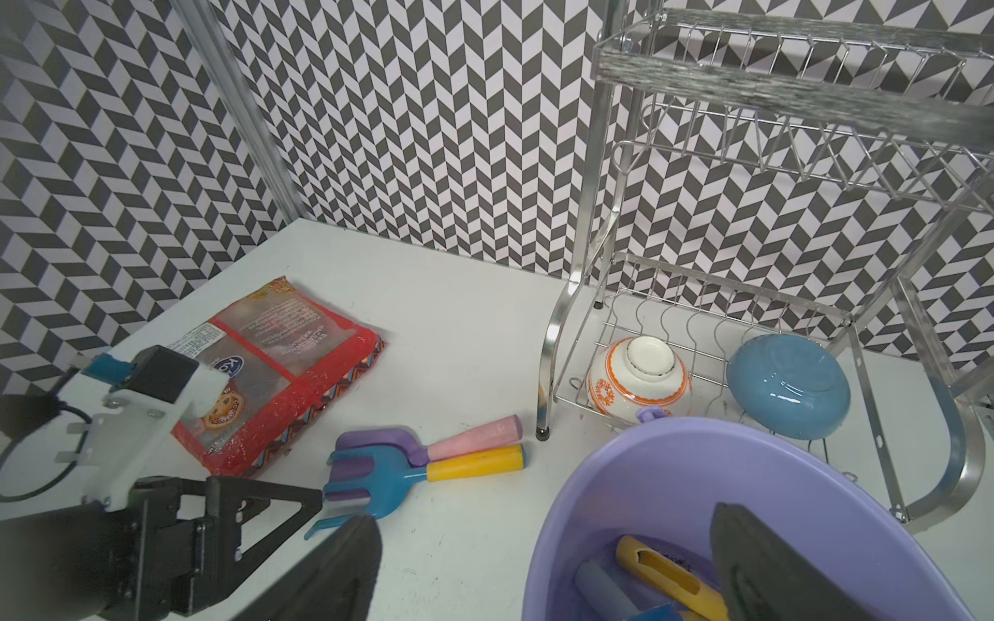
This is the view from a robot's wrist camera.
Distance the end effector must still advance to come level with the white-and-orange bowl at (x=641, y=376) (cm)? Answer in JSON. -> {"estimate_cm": 21.5}
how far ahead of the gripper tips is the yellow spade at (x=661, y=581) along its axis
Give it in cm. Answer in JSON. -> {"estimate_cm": 10.1}
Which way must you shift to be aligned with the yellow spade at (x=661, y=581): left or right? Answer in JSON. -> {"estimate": "right"}
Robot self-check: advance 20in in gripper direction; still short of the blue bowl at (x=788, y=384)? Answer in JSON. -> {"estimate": false}
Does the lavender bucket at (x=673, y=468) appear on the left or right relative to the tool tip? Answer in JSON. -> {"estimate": "right"}
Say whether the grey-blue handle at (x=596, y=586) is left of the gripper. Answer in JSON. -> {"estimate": false}
